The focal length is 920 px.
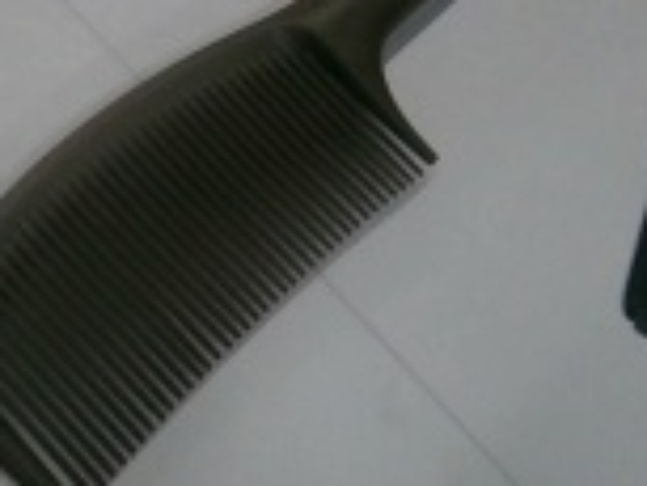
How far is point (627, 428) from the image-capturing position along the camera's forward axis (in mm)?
200

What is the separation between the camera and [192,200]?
7.13 inches

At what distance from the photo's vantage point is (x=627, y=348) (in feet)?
0.676

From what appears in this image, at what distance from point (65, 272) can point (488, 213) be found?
0.092m

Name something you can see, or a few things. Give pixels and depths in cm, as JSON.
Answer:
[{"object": "comb", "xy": [179, 259], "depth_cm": 17.8}]

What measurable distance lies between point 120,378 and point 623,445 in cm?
10.2

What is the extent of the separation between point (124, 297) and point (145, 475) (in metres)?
0.033

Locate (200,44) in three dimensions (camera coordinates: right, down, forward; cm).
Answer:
(-2.7, -4.3, 19.9)

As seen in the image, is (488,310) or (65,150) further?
(488,310)

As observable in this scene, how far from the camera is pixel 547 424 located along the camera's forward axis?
0.638 ft

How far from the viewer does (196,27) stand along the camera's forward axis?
20.0cm

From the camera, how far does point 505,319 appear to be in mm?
200

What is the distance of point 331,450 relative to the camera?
0.178 m

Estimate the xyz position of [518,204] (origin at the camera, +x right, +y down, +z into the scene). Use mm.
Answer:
(40, -8, 210)

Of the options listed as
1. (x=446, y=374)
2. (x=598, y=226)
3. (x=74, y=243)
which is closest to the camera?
(x=74, y=243)

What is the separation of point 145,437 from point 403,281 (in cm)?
6.3

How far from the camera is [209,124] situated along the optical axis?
0.609 ft

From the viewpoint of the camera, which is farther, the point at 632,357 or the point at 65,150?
the point at 632,357
